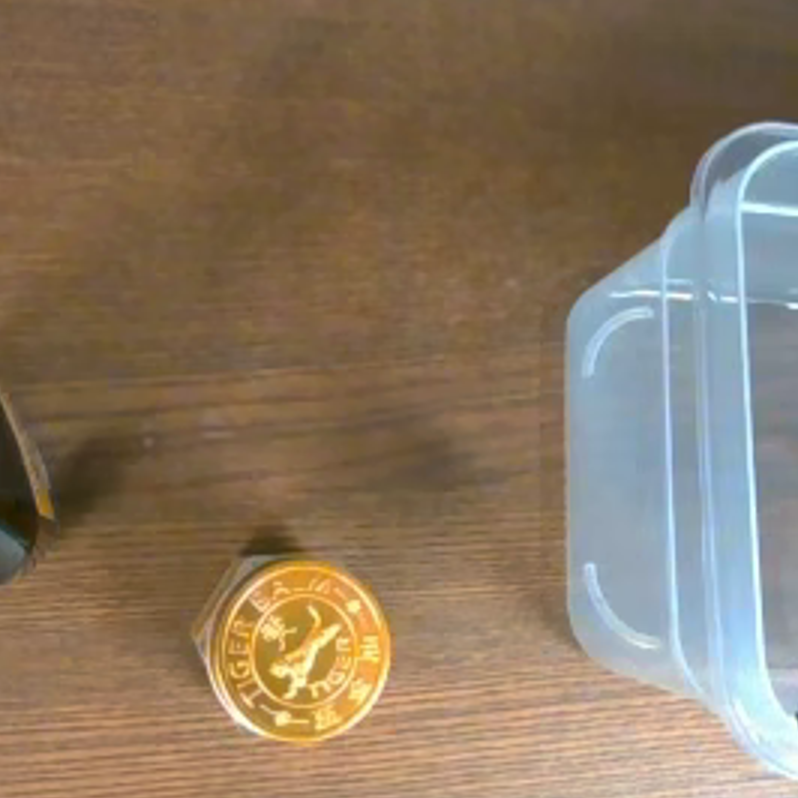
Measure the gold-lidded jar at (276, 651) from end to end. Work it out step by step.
Actual span: about 4.1 cm
Opposite edges: (202, 651), (391, 651)
Span in pixels = 391 - 202 = 189 px
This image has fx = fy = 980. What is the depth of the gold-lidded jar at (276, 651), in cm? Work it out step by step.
Distance = focal length * actual span / span in pixels = 980 * 4.1 / 189 = 21.3 cm
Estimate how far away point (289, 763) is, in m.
0.25
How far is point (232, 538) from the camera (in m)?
0.26
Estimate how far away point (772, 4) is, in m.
0.34
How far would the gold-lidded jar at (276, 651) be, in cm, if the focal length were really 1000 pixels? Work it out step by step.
Distance = focal length * actual span / span in pixels = 1000 * 4.1 / 189 = 21.7 cm
